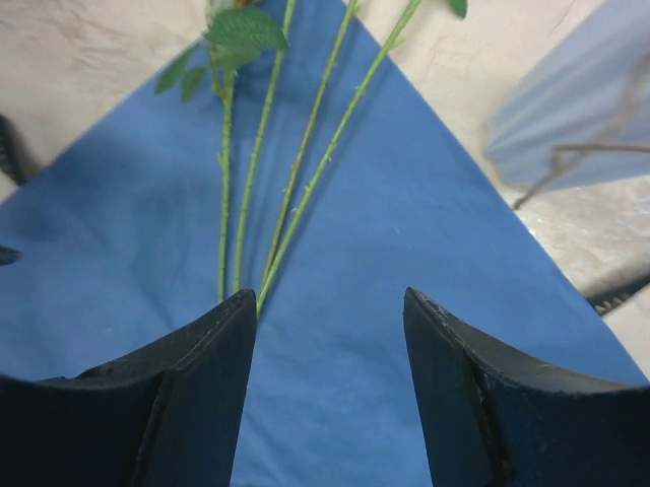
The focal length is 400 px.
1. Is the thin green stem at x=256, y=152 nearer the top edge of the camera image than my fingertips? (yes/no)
Yes
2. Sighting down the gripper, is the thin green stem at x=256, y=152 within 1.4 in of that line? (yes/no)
No
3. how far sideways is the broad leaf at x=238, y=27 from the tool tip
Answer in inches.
2.1 in to the left
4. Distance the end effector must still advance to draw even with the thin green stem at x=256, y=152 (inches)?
Roughly 6.1 in
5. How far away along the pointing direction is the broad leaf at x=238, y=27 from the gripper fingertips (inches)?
Roughly 6.3 in
